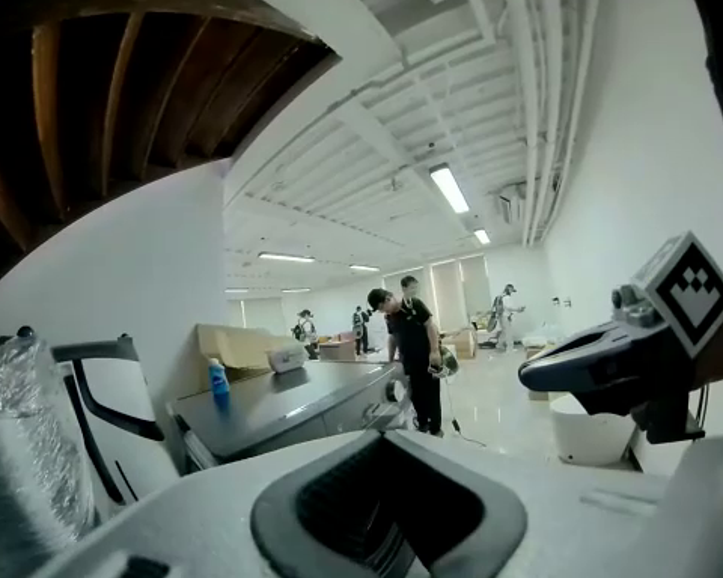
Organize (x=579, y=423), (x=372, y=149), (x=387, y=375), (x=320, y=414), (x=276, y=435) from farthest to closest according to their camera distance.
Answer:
(x=372, y=149) > (x=579, y=423) > (x=387, y=375) > (x=320, y=414) > (x=276, y=435)

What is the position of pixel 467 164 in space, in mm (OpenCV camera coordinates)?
(1195, -1479, 2361)

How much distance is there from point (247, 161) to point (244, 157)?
0.065 m

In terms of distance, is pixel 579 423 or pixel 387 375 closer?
pixel 387 375

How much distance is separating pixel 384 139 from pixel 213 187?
145.4 cm

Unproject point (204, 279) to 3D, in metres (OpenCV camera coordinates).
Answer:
(-1.171, -0.099, 1.542)

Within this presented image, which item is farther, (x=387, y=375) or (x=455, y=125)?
(x=455, y=125)

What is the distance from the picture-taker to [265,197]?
8.895 feet

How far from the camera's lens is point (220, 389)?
0.627 metres

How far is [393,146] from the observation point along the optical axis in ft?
6.239

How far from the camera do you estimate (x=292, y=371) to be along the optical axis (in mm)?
848

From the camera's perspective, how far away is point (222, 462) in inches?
10.54

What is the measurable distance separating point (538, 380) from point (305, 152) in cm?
245.9

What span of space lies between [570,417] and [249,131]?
124.56 inches

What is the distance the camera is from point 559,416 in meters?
1.118

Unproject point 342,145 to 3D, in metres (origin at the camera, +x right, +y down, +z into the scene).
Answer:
(-0.191, -1.364, 2.016)

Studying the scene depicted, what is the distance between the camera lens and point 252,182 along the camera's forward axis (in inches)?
79.33

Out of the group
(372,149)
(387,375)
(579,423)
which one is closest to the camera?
(387,375)

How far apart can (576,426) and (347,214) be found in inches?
146.43

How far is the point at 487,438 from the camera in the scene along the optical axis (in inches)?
65.10

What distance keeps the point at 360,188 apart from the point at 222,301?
2.111m

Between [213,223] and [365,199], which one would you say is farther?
[365,199]

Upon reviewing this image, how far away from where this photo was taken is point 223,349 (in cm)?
104.2
